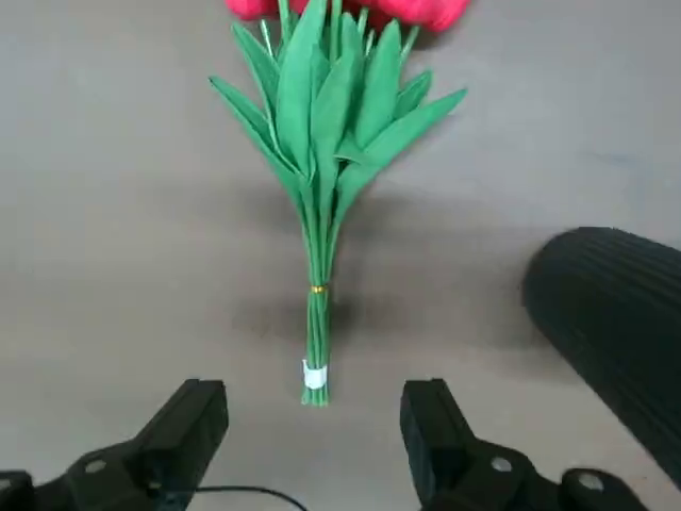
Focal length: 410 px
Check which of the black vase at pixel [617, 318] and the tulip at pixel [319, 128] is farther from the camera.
the tulip
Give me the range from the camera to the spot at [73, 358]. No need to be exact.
about 362 millimeters
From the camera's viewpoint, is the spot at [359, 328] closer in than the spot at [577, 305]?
no
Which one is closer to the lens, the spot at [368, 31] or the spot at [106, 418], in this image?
the spot at [368, 31]
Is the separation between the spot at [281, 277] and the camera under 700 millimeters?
yes
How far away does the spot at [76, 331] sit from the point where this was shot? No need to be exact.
about 355 millimeters
